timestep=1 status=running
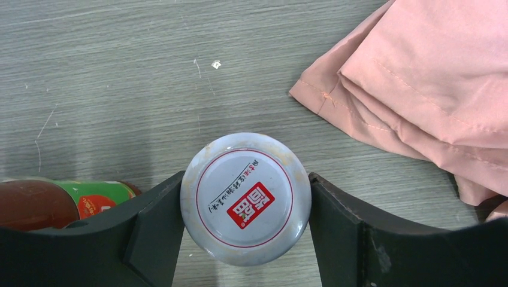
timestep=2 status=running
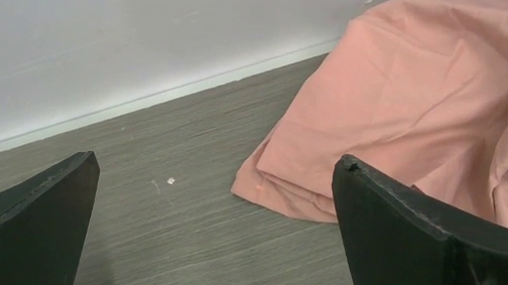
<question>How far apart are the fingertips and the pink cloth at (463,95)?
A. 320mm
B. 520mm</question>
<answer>A</answer>
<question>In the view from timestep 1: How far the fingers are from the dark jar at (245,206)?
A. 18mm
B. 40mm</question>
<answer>B</answer>
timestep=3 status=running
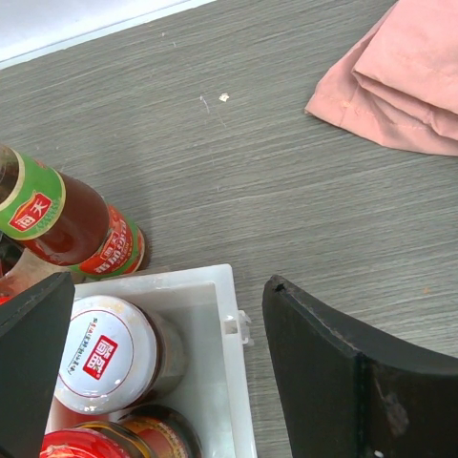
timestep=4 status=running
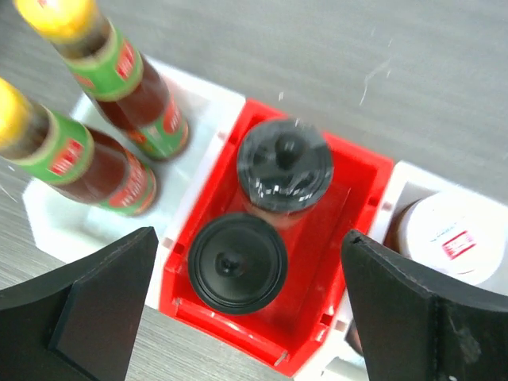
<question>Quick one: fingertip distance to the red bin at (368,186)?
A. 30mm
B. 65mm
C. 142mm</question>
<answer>C</answer>
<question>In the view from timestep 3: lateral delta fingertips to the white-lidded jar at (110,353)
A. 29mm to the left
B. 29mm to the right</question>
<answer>A</answer>
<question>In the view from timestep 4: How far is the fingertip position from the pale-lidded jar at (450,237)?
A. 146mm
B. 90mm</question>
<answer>A</answer>
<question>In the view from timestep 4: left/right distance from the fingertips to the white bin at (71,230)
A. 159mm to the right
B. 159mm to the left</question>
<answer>B</answer>
